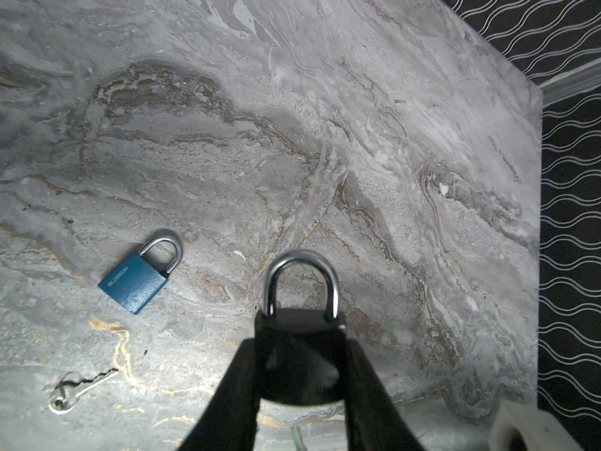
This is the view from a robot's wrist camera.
So how far is the surface at <106, 323> from the surface at <88, 73>, in millimetres?
Answer:
199
What's the spatial distance between the surface at <47, 67> and the surface at <499, 231>, in millimetres?
Answer:
633
Could you check which is nearer to the camera, the surface at <329, 289> or the surface at <47, 67>?
Answer:
surface at <329, 289>
The surface at <146, 31> — depth, in millimetres?
Answer:
231
